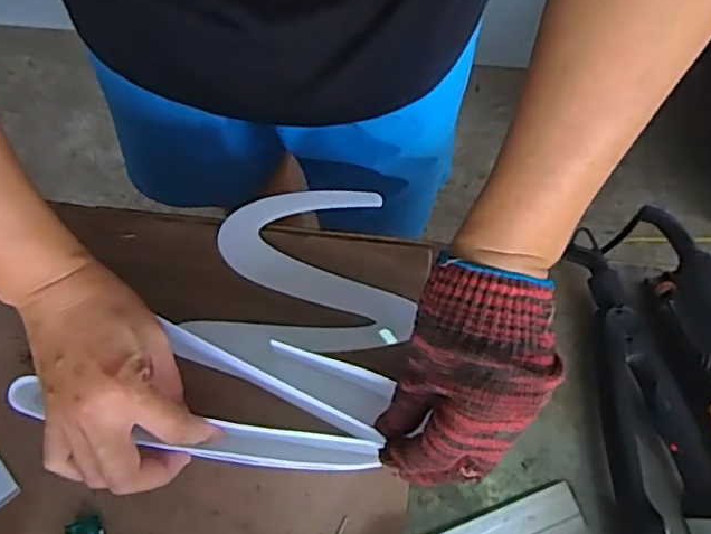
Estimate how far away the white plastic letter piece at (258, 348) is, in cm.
47.1
